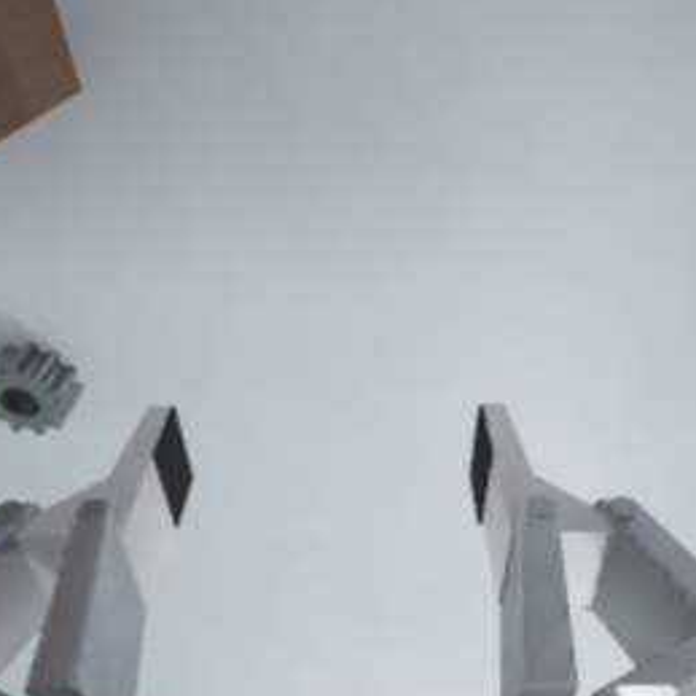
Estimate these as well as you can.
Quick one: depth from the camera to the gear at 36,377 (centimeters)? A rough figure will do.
21 centimeters.
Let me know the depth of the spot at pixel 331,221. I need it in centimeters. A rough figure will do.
19 centimeters.
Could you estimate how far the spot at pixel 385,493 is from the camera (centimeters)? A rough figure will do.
26 centimeters.
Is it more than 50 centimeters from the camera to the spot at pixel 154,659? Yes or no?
No.
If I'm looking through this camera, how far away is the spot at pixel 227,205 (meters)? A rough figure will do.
0.19 meters.
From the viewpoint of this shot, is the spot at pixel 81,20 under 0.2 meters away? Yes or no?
Yes.
